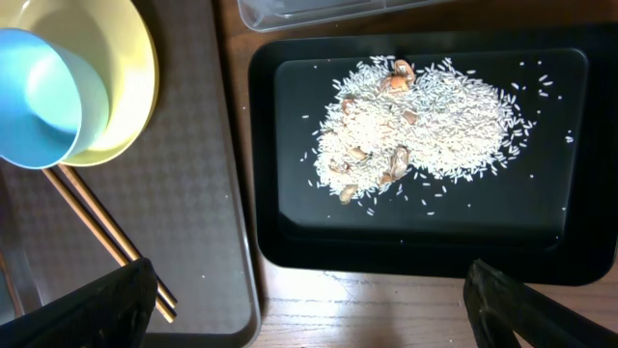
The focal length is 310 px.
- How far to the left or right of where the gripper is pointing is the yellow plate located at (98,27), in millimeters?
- 198 mm left
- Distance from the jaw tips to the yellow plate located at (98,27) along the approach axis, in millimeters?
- 250 mm
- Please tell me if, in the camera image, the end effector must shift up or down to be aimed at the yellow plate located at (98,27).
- up
